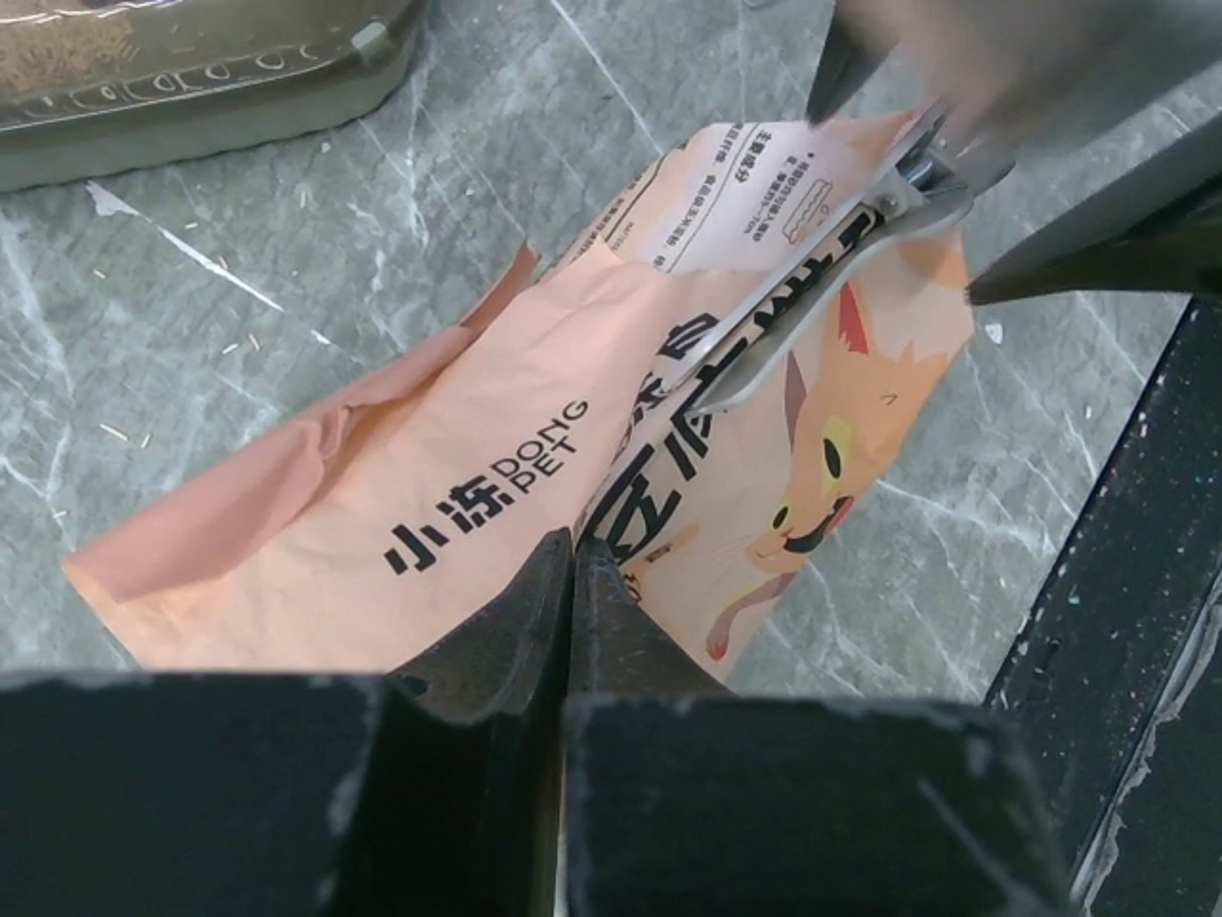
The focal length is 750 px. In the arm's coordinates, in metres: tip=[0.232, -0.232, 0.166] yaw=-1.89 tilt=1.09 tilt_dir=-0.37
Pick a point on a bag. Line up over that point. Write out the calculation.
Bag: at (375, 520)
Spot straight below the gripper: (559, 585)
Gap right in the picture ≈ -0.046 m
Gap up in the picture ≈ 0.007 m
Picture right, in the arm's axes = (cos(yaw), sin(yaw)) = (cos(-1.89), sin(-1.89)) = (-0.314, -0.949)
Picture up, in the arm's axes = (-sin(yaw), cos(yaw)) = (0.949, -0.314)
Move = gap right · picture right + gap up · picture up = -0.046 · (-0.314, -0.949) + 0.007 · (0.949, -0.314) = (0.021, 0.041) m
Goal = tip + move = (0.232, -0.232) + (0.021, 0.041) = (0.253, -0.191) m
Distance to move = √(0.021² + 0.041²) = 0.046 m
Lined up to begin with (within 0.02 m)? 0.046 ≥ 0.02, so no
